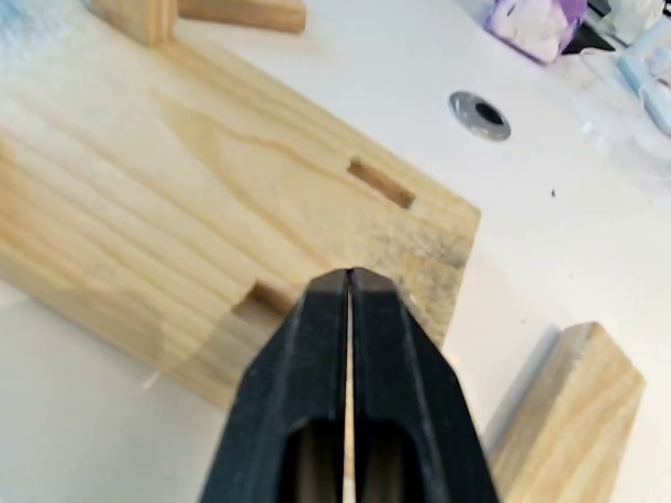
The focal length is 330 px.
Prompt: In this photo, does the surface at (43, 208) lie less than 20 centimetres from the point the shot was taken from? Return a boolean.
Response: true

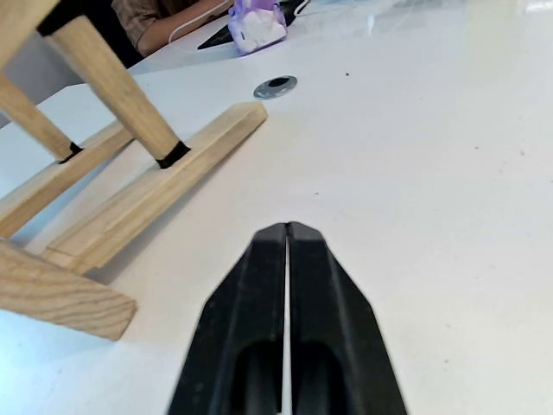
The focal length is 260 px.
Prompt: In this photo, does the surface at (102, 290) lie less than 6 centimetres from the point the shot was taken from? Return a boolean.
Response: false

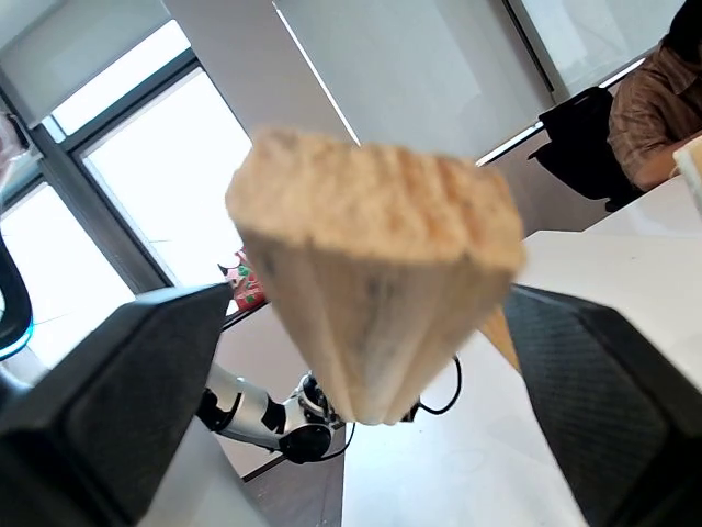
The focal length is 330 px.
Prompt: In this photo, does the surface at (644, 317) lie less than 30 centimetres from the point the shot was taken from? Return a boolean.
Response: false

